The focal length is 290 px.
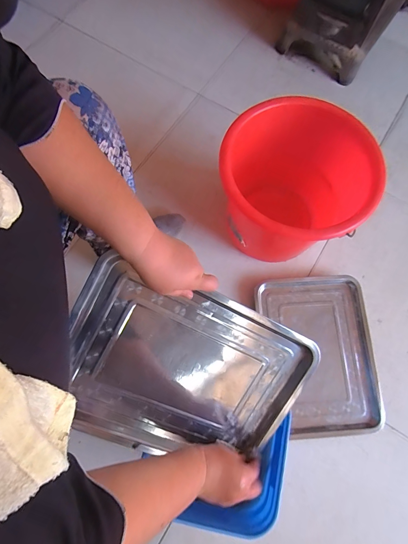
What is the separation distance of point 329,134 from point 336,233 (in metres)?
0.263

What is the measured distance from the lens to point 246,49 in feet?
3.480

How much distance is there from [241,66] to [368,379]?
1.088 metres

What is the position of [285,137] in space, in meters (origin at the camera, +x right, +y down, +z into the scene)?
(0.193, -0.316, 0.688)

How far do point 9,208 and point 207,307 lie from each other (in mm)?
306

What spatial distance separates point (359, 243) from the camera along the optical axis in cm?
84.0

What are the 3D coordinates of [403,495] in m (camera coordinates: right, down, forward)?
(0.466, 0.521, 0.683)

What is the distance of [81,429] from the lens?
0.451 metres

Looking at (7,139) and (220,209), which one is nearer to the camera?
(7,139)

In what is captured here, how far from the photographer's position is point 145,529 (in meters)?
0.313

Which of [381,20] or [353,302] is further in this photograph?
[381,20]

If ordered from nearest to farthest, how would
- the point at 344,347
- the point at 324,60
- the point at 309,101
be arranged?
the point at 309,101 → the point at 344,347 → the point at 324,60

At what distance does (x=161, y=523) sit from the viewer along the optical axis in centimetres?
33.6

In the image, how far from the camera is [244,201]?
0.556 m

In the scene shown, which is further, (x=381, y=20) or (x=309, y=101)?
(x=381, y=20)

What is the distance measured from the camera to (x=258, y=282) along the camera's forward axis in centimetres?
77.8

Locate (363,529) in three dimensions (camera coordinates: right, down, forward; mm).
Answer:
(361, 584, 663)

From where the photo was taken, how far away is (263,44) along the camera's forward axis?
3.432 ft

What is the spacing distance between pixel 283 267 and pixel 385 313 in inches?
11.69

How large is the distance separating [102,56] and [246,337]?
1148 millimetres

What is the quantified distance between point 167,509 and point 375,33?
50.74 inches

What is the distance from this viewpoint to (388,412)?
71.8 centimetres

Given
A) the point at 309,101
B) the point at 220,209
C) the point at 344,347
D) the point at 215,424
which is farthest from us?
the point at 220,209
